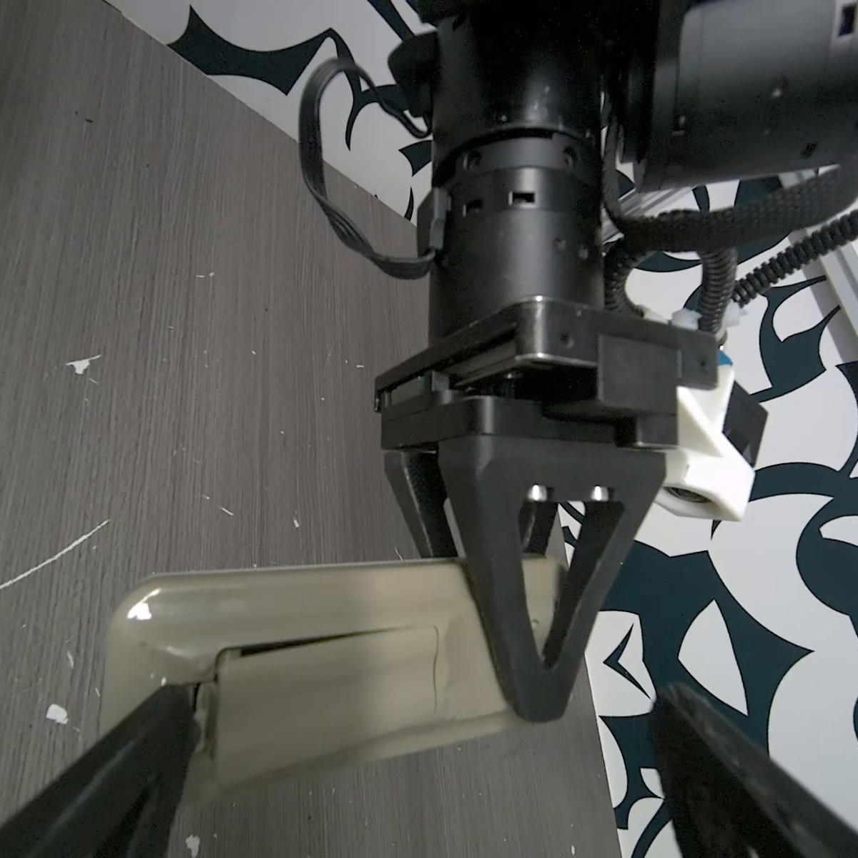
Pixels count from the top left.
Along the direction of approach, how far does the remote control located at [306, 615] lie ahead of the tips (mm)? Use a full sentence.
Projected onto the approach axis, the distance from the fingertips to the remote control located at [306, 615] comes to 22 millimeters.

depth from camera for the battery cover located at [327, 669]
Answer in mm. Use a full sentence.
The battery cover located at [327, 669] is at a depth of 113 millimeters.

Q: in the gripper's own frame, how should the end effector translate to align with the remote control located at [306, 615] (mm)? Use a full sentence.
Lining up the fingers on the remote control located at [306, 615] means moving them 27 millimeters to the left and 1 millimeter up.

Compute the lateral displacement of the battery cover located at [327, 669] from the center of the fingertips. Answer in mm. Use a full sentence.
To be in line with the battery cover located at [327, 669], the fingertips should slide 22 millimeters to the left.

